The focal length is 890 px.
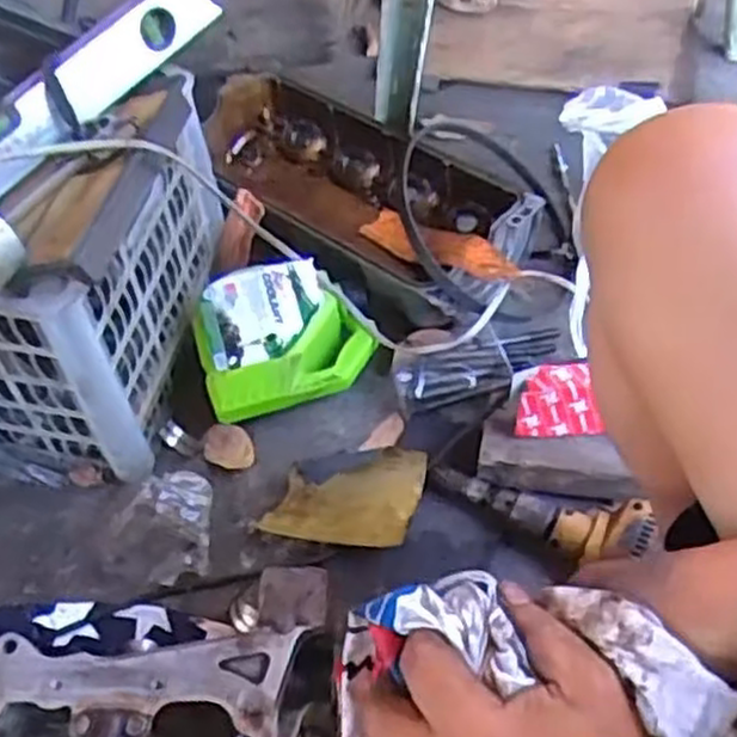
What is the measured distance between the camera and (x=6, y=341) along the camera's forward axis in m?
0.730

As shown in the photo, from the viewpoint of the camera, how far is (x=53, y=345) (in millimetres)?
723

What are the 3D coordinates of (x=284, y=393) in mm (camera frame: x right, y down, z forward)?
(-81, 24, 872)

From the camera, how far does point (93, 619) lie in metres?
0.796

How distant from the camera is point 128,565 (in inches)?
32.36

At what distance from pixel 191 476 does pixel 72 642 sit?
0.580 feet

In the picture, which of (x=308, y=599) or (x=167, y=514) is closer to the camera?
(x=308, y=599)

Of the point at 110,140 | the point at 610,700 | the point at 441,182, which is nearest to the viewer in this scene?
the point at 610,700

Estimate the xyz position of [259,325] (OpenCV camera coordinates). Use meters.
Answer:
(-0.106, -0.042, 0.871)

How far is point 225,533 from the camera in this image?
85.9 cm

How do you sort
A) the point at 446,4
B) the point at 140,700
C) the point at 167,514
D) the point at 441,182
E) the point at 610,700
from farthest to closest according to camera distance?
1. the point at 446,4
2. the point at 441,182
3. the point at 167,514
4. the point at 140,700
5. the point at 610,700

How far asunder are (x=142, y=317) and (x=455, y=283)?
0.987 ft

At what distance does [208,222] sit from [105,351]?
0.227 meters

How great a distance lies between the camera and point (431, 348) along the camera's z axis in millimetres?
892

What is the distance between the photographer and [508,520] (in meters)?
0.801

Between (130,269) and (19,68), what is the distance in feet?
0.735

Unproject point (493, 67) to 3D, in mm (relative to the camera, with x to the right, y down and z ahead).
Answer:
(172, -412, 1212)

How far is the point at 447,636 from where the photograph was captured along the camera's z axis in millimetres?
361

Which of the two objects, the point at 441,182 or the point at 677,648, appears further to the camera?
the point at 441,182

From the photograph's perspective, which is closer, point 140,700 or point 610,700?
point 610,700

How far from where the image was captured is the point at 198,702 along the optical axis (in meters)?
0.518

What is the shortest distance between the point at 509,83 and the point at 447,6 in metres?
0.228

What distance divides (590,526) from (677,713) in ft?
1.459
